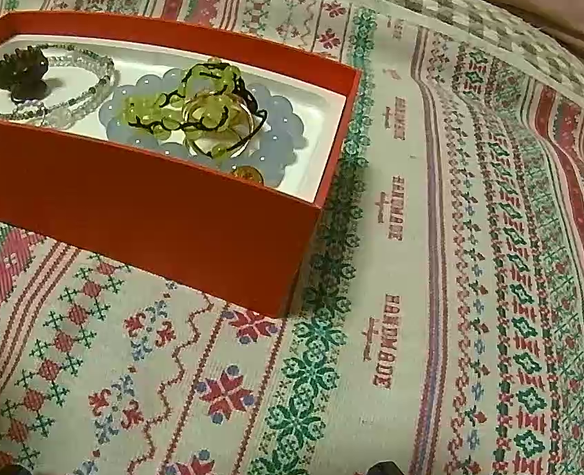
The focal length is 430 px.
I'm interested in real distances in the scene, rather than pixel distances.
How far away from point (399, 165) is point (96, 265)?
15.2 centimetres

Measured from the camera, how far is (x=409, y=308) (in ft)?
0.52

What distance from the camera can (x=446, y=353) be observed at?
5.85 inches

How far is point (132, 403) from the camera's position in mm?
116

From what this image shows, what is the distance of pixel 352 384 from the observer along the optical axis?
5.30 inches

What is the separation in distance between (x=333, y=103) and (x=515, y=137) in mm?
166

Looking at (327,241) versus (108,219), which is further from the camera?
(327,241)

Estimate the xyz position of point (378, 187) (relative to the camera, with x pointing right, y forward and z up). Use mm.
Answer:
(42, 203, 25)

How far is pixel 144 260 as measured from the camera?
0.14 m

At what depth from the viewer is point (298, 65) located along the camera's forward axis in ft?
0.56

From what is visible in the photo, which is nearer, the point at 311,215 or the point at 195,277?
the point at 311,215

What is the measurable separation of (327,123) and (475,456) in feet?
0.43

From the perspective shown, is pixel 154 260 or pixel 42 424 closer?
pixel 42 424

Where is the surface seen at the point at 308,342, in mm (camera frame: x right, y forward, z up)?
(6, 142, -35)

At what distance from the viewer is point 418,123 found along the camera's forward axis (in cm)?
24.0

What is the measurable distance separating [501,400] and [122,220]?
5.98 inches

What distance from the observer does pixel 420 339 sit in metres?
0.15
